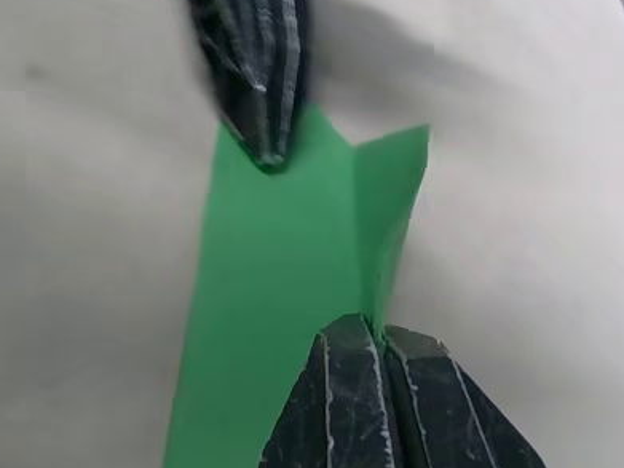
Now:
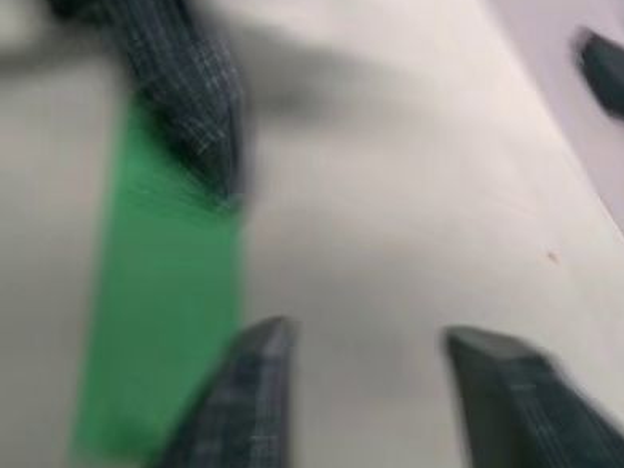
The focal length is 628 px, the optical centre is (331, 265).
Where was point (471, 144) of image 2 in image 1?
[608, 213]
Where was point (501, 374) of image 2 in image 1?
on the gripper
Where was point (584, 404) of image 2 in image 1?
on the gripper
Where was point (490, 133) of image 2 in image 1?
out of view
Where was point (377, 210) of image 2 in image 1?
[491, 269]
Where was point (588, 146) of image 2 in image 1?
out of view
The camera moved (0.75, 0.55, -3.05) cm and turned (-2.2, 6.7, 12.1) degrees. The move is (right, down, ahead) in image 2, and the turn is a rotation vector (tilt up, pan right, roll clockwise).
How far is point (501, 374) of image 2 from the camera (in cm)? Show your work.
In image 1: it moves with the camera, so can't triangulate
Depth ≈ 7.8 cm
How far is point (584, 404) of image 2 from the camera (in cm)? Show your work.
In image 1: it moves with the camera, so can't triangulate
Depth ≈ 7.3 cm
